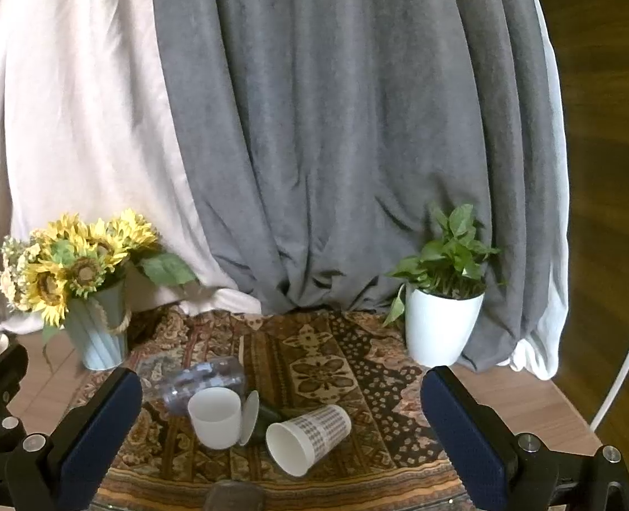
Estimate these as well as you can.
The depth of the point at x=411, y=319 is 57.2 cm.
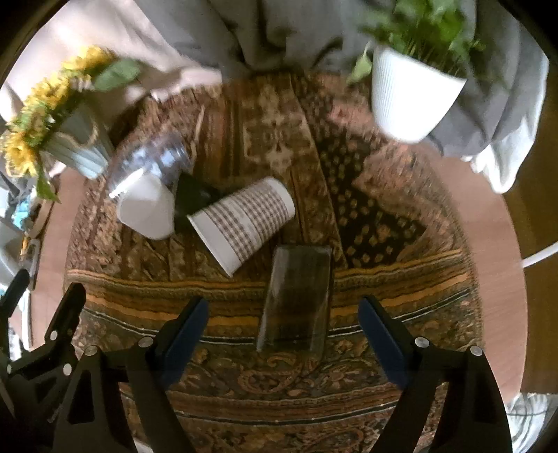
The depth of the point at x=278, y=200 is 20.8 cm.
